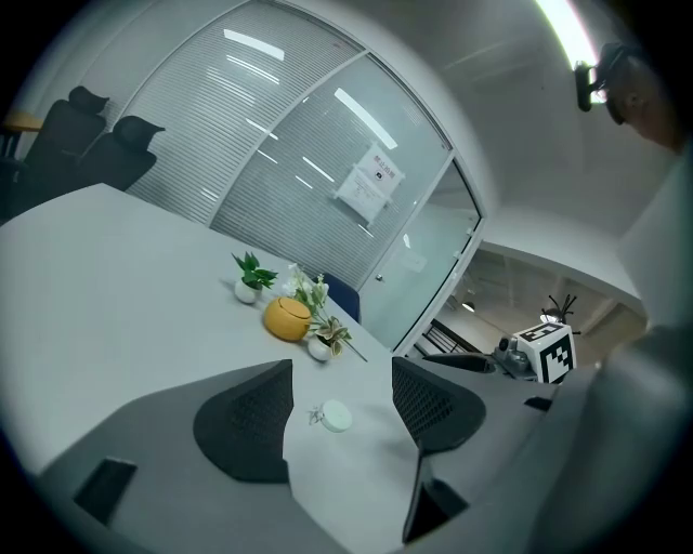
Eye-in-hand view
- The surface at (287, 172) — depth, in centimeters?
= 82.5
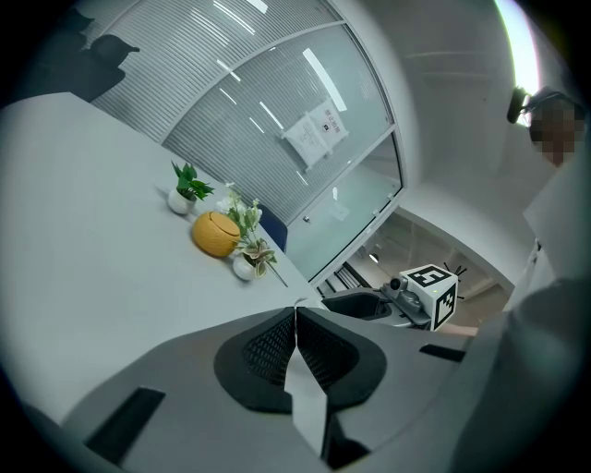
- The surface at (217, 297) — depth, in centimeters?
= 19.1
